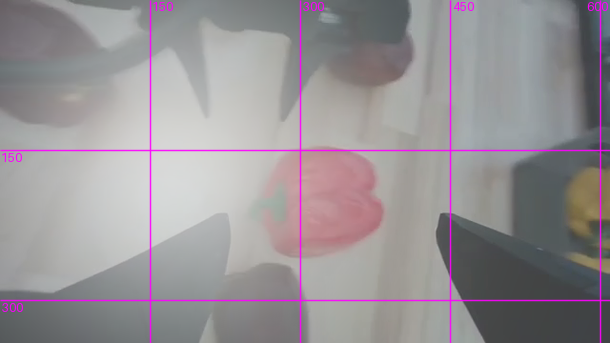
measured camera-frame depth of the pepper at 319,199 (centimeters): 19
